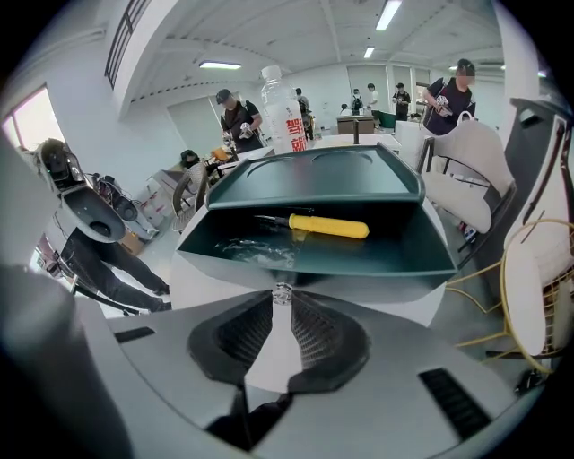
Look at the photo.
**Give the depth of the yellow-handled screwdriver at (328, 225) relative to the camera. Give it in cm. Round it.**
15 centimeters

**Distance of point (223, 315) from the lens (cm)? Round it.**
6 centimeters

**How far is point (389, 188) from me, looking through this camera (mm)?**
107 millimeters

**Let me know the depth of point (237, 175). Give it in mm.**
213 millimeters

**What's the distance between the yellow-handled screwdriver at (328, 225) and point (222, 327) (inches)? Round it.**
5 inches

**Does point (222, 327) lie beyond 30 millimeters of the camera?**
yes

